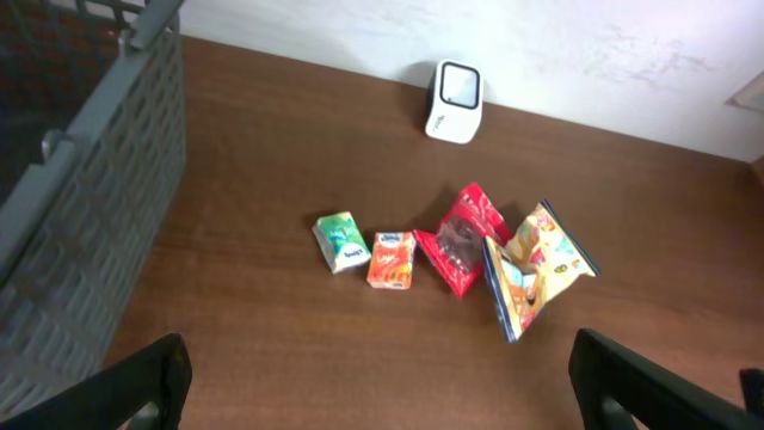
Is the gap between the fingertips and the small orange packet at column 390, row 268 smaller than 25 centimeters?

no

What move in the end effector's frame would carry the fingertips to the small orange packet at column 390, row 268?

right by 0.9 centimeters / down by 21.0 centimeters / forward by 35.0 centimeters

